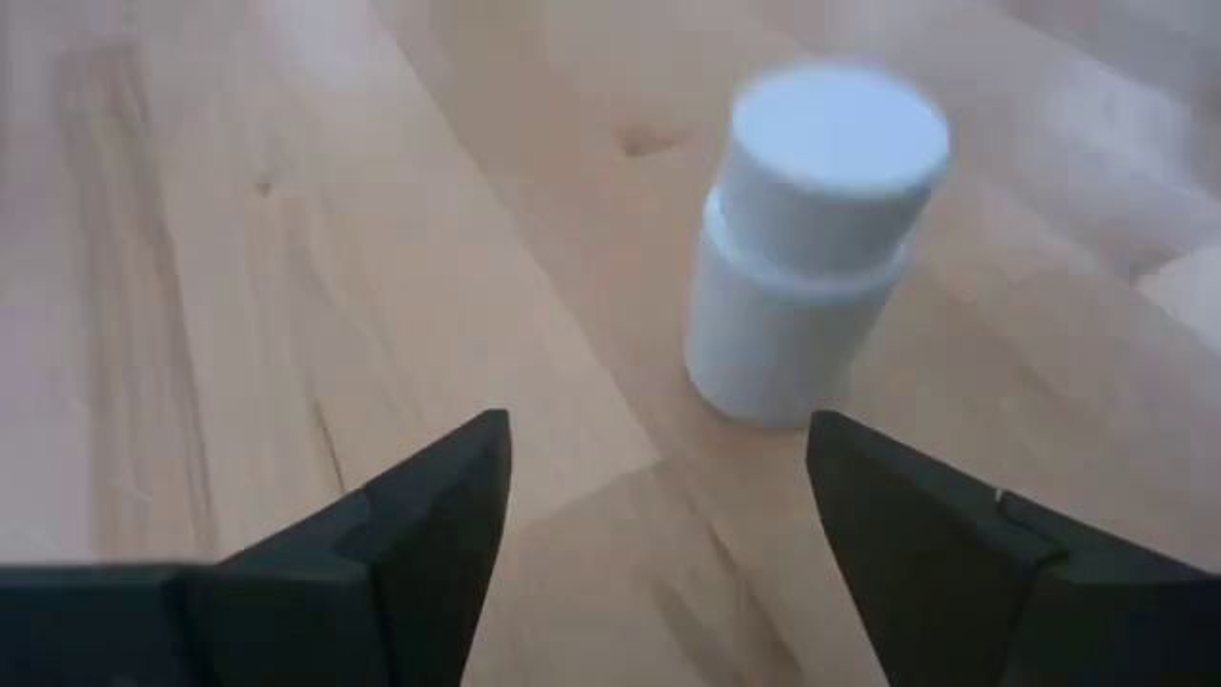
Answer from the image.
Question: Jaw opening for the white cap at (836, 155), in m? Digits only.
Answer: 0.037

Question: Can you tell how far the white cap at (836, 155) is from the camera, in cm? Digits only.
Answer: 11.0

